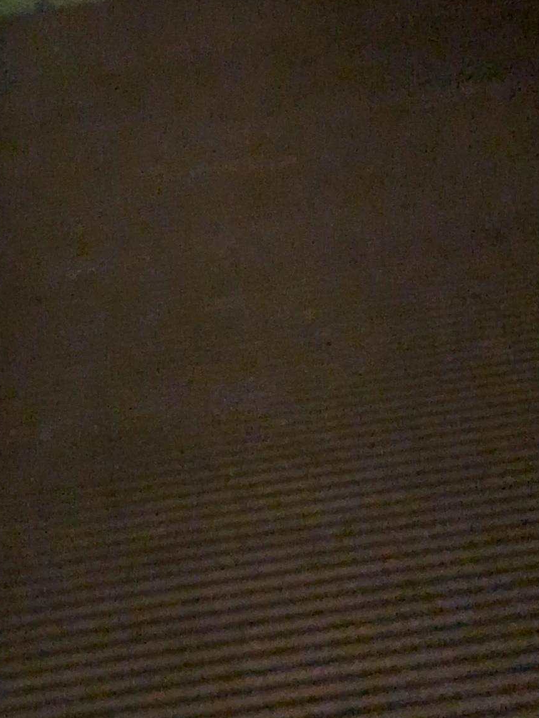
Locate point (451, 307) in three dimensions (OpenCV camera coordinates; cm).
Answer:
(42, -12, 236)

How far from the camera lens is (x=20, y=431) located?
2124 millimetres

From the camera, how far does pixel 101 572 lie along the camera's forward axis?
179 cm

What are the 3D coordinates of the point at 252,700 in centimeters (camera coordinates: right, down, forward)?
(-3, 53, 156)

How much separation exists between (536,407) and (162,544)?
2.60ft

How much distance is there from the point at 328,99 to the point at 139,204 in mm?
852

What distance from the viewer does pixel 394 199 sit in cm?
280

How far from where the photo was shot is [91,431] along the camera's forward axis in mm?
2109

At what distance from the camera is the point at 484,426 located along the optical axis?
2.02 m

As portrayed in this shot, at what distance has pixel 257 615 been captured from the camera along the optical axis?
5.54 feet

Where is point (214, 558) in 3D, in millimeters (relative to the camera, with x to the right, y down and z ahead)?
(-98, 356, 1800)

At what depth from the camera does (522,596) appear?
5.50 feet

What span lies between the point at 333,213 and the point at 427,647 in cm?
144

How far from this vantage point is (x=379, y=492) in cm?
190

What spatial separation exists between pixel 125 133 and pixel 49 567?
1.90 meters

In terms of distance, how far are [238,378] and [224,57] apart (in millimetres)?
1986

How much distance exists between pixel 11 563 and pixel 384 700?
72cm

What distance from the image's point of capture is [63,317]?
2460 millimetres
